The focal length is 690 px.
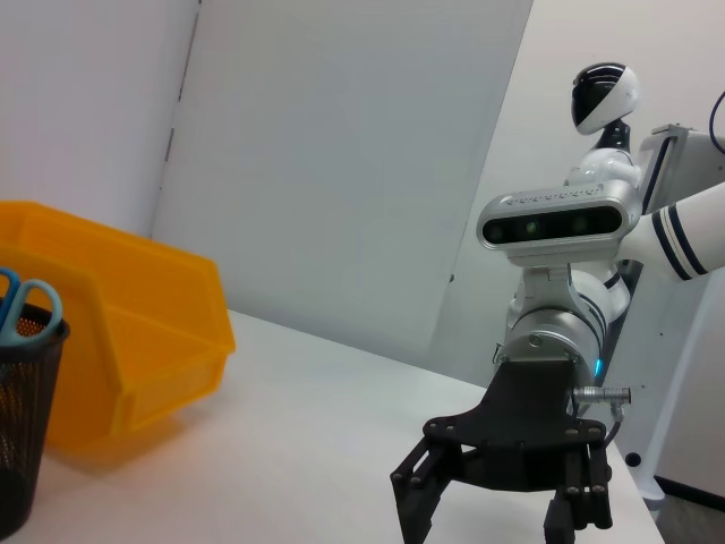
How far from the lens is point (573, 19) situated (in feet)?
8.493

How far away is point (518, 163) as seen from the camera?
105.70 inches

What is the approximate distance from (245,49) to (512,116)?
1970 millimetres

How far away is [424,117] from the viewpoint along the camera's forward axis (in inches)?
33.22

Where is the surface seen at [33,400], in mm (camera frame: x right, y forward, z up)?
(-156, 337, -61)

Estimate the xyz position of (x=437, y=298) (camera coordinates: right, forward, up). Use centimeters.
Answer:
(10.4, 86.8, -3.0)

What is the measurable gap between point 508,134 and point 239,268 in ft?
6.545

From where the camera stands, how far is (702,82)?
2.532 meters

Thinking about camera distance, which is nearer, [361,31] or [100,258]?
[100,258]

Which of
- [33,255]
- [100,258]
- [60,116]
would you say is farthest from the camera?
[60,116]

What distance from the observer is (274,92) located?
0.875 m

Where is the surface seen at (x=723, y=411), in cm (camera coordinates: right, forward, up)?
(148.7, 281.5, -55.5)

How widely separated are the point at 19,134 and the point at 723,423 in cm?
293.7

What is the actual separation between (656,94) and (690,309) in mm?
978

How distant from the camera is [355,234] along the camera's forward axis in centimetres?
87.6

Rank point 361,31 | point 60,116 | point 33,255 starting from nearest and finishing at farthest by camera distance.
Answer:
point 33,255 < point 60,116 < point 361,31

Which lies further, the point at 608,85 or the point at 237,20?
the point at 608,85

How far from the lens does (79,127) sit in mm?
693

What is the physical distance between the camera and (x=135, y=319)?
1.803ft

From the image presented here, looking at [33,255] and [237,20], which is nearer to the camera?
[33,255]

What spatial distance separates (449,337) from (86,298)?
8.077ft

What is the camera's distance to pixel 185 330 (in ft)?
1.772

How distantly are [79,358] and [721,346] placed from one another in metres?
2.872
